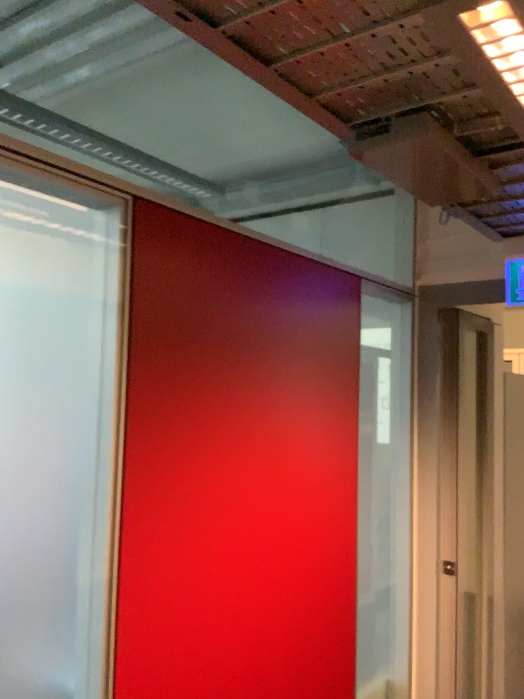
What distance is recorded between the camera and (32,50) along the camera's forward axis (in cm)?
310

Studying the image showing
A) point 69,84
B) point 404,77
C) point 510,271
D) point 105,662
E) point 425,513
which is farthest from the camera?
point 69,84

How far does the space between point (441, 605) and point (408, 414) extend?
76cm

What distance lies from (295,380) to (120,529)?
28.7 inches

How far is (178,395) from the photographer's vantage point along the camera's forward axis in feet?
4.91

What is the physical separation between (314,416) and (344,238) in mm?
1023

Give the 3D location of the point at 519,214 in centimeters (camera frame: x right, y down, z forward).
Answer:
(84, -44, 213)

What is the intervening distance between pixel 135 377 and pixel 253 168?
8.08 ft

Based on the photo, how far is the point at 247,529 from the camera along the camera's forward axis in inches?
67.0

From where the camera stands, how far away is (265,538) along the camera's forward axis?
1766 mm

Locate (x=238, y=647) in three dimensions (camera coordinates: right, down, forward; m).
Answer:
(-0.06, 0.76, 1.65)

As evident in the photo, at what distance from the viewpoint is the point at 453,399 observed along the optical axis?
2684 millimetres

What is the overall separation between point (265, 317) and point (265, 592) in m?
0.75

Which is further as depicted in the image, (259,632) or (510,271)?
(510,271)

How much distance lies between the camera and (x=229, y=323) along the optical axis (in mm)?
1659

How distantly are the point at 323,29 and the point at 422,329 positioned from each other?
1733 mm

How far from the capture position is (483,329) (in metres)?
2.92

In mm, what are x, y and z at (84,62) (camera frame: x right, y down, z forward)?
(-881, -1418, 3220)

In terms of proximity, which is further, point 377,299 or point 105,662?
point 377,299

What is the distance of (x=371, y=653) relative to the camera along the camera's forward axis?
2.45 metres

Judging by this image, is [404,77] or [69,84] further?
[69,84]

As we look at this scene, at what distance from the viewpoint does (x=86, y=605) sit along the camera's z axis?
1343 mm

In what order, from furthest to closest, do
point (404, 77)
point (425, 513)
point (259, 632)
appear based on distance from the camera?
point (425, 513) → point (259, 632) → point (404, 77)
